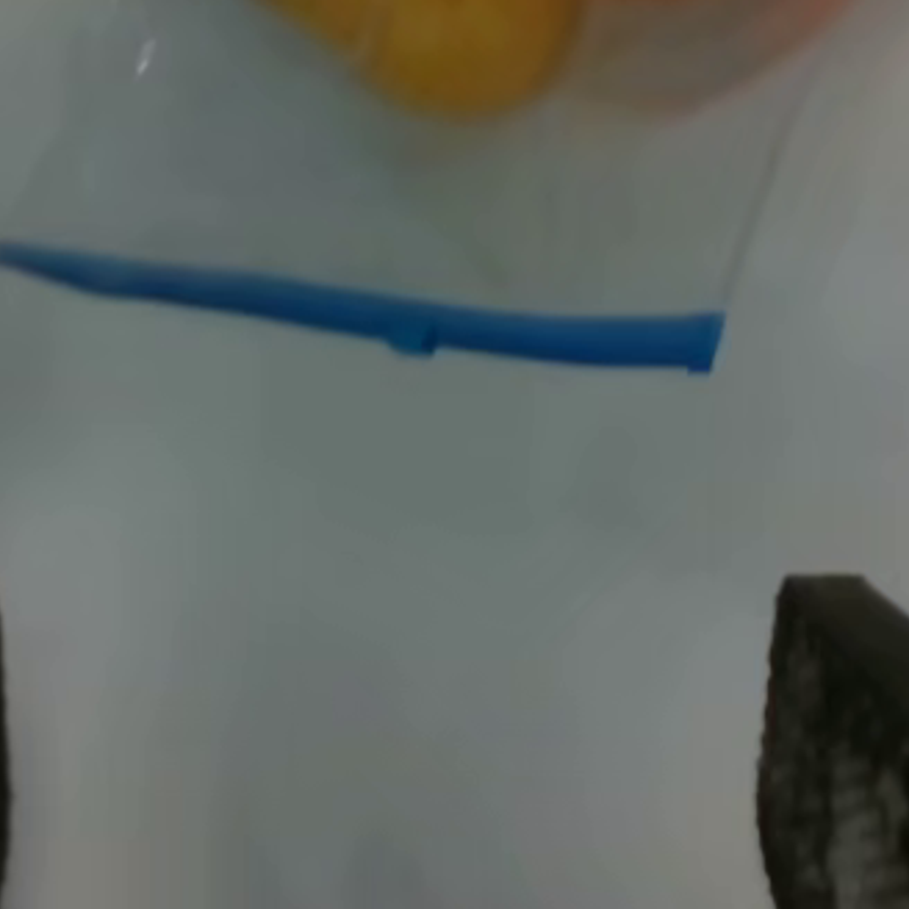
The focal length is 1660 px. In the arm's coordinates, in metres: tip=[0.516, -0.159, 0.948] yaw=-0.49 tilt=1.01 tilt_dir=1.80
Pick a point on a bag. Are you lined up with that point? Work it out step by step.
Bag: at (500, 67)
Going straight down, the gripper lands: right of the picture
Offset right in the picture ≈ -0.178 m
Offset up in the picture ≈ 0.175 m
Picture right, in the arm's axes = (cos(yaw), sin(yaw)) = (cos(-0.49), sin(-0.49)) = (0.882, -0.471)
Picture up, in the arm's axes = (-sin(yaw), cos(yaw)) = (0.471, 0.882)
Move = offset right · picture right + offset up · picture up = -0.178 · (0.882, -0.471) + 0.175 · (0.471, 0.882) = (-0.075, 0.238) m
Target = tip + move = (0.516, -0.159) + (-0.075, 0.238) = (0.441, 0.079) m
Distance to move = √((-0.075)² + 0.238²) = 0.250 m
Lined up (within 0.02 m)? 0.250 ≥ 0.02, so no
